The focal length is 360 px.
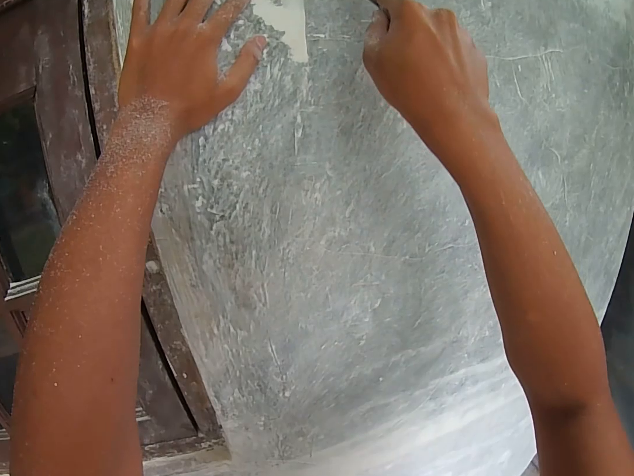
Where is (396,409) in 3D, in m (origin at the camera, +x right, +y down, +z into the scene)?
(0.129, 0.270, 0.517)

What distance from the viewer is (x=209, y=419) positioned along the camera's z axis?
0.450 metres

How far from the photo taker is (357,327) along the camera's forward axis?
429 millimetres

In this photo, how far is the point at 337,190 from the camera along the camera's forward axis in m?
0.359

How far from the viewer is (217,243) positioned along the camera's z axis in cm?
33.7

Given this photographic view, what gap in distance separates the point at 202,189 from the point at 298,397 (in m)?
0.295

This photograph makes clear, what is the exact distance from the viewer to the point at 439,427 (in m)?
0.584

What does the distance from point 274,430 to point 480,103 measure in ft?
1.528

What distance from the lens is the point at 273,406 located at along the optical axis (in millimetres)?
433

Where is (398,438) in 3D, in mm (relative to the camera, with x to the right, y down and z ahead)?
(147, 349, 552)

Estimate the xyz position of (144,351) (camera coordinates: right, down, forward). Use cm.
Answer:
(-21.2, 13.3, 38.7)

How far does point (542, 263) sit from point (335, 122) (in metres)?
0.222

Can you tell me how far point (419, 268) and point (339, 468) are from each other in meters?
0.391

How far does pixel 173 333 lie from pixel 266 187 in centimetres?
20.4

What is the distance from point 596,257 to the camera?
1.877 feet

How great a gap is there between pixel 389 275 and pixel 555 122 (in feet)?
1.111

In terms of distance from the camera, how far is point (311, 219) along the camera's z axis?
36.2 cm

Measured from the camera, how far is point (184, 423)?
0.436m
